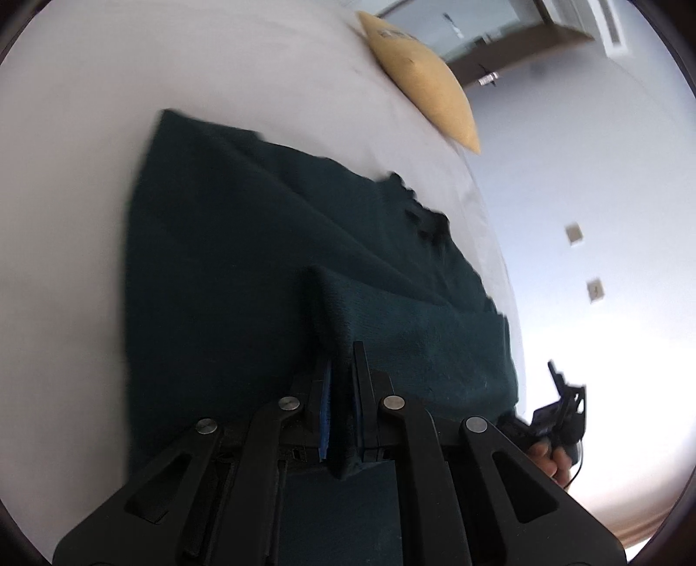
> From where the camera sits, does the spot at pixel <531, 144> lie nearer than the dark green knitted sweater near <244, 261>? Return a boolean.
false
> Estimate how far from the lens the spot at pixel <148, 452> is. (in cm) Roughly is fine. Answer in a sentence.
The spot at pixel <148, 452> lies at roughly 7 centimetres from the camera.
> Is it the spot at pixel <172, 252> or the spot at pixel <355, 63> that's closer to the camera? Answer in a sentence.
Of the spot at pixel <355, 63> and the spot at pixel <172, 252>, the one nearer the lens is the spot at pixel <172, 252>.
> Find the real distance, not the image one, between the dark green knitted sweater near <244, 261> and the spot at pixel <413, 69>. (in cm) Roughly is fine. Answer in a sentence.
The distance separating the dark green knitted sweater near <244, 261> and the spot at pixel <413, 69> is roughly 62 centimetres.
> Of the spot at pixel <534, 308> and the spot at pixel <315, 164>, which sits deeper in the scene? Answer in a sentence.
Of the spot at pixel <534, 308> and the spot at pixel <315, 164>, the one farther from the camera is the spot at pixel <534, 308>.
